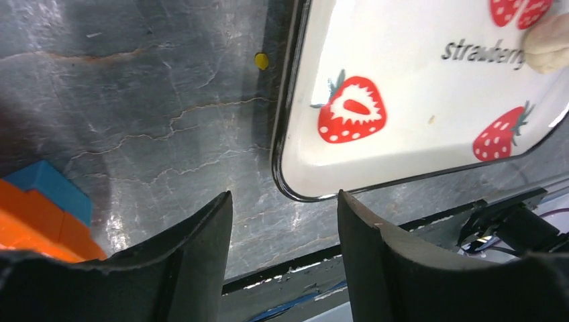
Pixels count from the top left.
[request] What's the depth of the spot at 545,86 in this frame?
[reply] 28.2 cm
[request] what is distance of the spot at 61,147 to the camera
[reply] 12.7 cm
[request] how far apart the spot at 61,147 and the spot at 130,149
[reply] 2.7 cm
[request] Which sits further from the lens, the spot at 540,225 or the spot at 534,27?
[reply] The spot at 540,225
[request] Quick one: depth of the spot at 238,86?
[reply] 14.7 cm
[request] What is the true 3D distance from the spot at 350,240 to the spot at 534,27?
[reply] 23.5 cm
